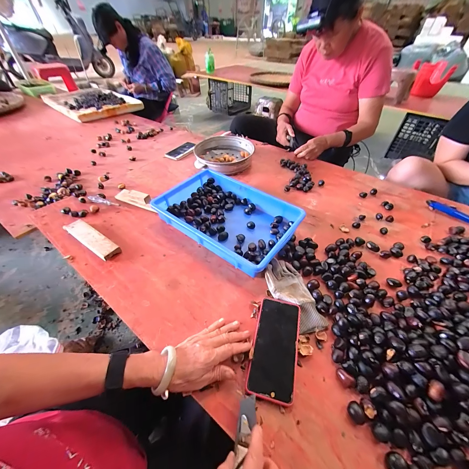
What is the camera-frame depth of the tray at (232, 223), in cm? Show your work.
Opposite edges: (152, 198), (265, 269)
Actual span across the view ~ 38.2 cm
Apparent span = sqrt((265 - 152)**2 + (269 - 198)**2) = 133 px
Focal length ~ 210 px
Distance from the camera = focal length * actual span / apparent span = 210 * 38.2 / 133 = 60.3 cm
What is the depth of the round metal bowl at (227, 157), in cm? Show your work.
Opposite edges: (193, 151), (254, 151)
Actual span across the view ~ 26.0 cm
Apparent span = 254 - 193 = 61 px
Distance from the camera = focal length * actual span / apparent span = 210 * 26.0 / 61 = 89.5 cm
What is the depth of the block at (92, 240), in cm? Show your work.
Opposite edges: (70, 223), (113, 255)
Actual span across the view ~ 14.4 cm
Apparent span = sqrt((113 - 70)**2 + (255 - 223)**2) = 54 px
Distance from the camera = focal length * actual span / apparent span = 210 * 14.4 / 54 = 56.0 cm
